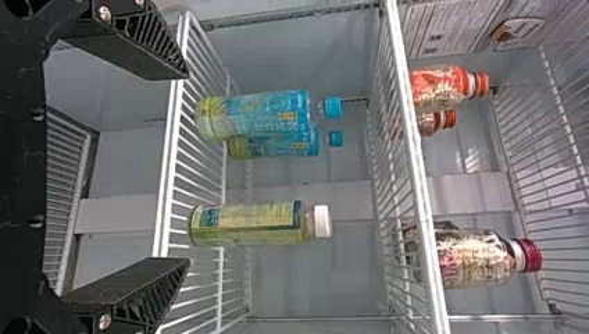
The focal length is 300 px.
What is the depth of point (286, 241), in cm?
39.1
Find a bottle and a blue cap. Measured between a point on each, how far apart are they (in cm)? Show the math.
Bottle: pixel (277, 223), depth ≈ 38.5 cm
Blue cap: pixel (332, 100), depth ≈ 42.6 cm
Gap across the image ≈ 18.1 cm
Depth gap = 42.6 - 38.5 = 4.1 cm
Total distance = √(gap across the image² + depth gap²) = √(18.1² + 4.1²) = 18.6 cm
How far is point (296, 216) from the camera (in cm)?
38.3
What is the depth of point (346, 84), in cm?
64.4
